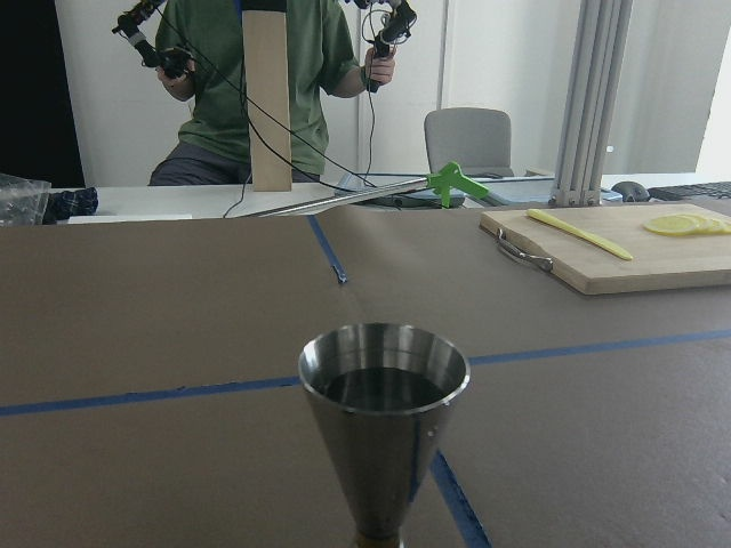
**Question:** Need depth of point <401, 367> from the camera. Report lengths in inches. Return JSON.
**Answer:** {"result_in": 6.4}

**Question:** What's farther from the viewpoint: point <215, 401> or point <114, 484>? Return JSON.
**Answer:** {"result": "point <215, 401>"}

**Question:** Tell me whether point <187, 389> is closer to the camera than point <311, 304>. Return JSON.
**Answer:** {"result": true}

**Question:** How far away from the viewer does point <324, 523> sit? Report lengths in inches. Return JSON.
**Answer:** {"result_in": 9.4}

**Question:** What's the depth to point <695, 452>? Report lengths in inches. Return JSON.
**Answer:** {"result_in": 11.4}

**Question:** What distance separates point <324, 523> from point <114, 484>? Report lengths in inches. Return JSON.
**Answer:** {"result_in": 4.2}

